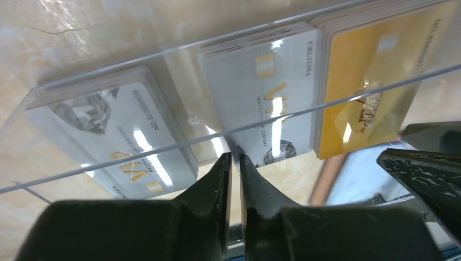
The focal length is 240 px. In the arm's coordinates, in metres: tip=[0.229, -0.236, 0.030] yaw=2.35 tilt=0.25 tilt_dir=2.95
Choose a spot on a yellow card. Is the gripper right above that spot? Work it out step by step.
Yellow card: pixel (383, 51)
Where the gripper would land: (234, 161)
Error right in the image ≈ 0.066 m
Error up in the image ≈ 0.071 m
Image right, in the arm's axes = (cos(yaw), sin(yaw)) = (cos(2.35), sin(2.35)) = (-0.703, 0.711)
Image up, in the arm's axes = (-sin(yaw), cos(yaw)) = (-0.711, -0.703)
Move = error right * image right + error up * image up = 0.066 * (-0.703, 0.711) + 0.071 * (-0.711, -0.703) = (-0.097, -0.003) m
Target = tip + move = (0.229, -0.236) + (-0.097, -0.003) = (0.132, -0.239) m
Distance to move = sqrt((-0.097)^2 + (-0.003)^2) = 0.097 m
Lined up (within 0.02 m)? 0.097 >= 0.02, so no
